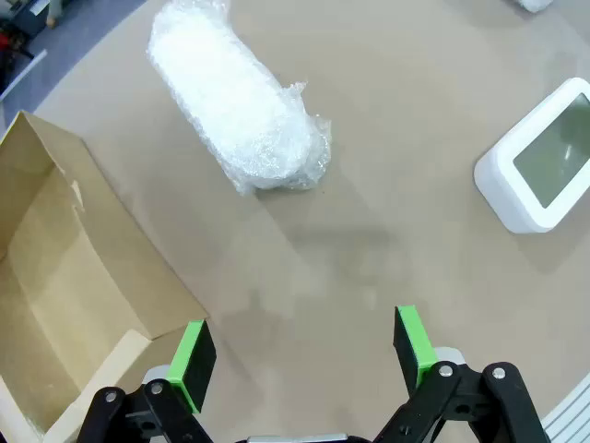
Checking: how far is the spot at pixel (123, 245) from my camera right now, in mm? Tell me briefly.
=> 225 millimeters.
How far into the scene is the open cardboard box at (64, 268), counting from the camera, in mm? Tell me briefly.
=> Around 282 millimeters.
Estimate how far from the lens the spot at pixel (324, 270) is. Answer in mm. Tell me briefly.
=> Around 246 millimeters.
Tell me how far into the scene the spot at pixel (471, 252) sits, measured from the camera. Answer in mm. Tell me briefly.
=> Roughly 230 millimeters from the viewpoint.
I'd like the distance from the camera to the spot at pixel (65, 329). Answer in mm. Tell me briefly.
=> Depth: 276 millimeters.
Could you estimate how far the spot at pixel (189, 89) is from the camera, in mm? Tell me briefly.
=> 192 millimeters or so.
